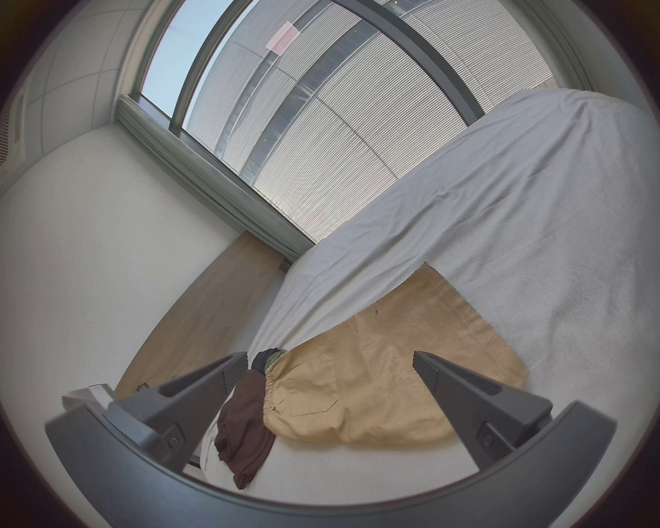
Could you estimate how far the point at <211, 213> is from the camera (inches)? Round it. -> ~50 in
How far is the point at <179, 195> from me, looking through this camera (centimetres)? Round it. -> ~113 cm
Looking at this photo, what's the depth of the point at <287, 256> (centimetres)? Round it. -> ~143 cm
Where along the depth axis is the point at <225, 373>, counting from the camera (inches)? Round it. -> ~3 in
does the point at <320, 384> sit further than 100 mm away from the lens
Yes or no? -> yes
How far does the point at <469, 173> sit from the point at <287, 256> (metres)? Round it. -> ~1.29 m
